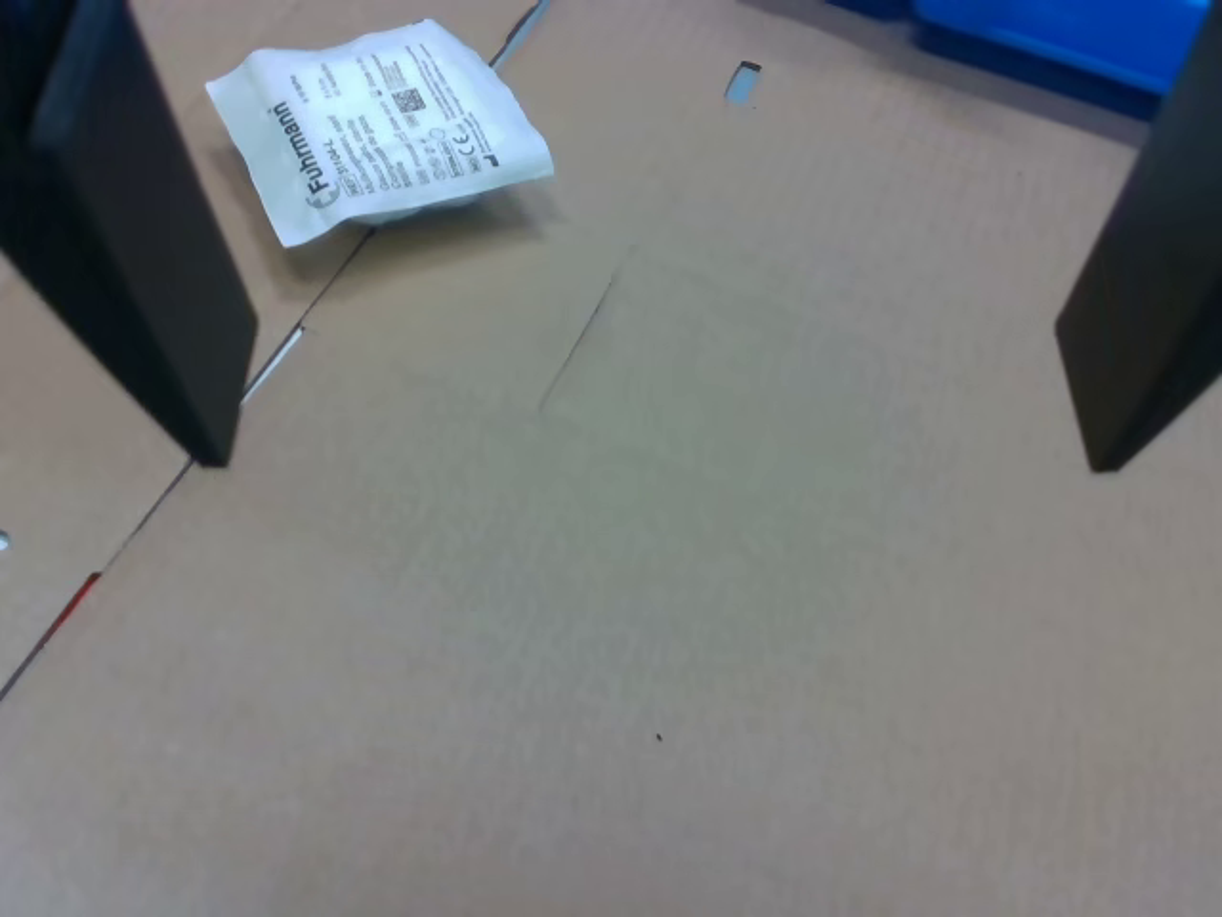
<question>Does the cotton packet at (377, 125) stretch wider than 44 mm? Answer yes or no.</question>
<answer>yes</answer>
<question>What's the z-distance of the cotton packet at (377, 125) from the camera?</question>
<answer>353 mm</answer>
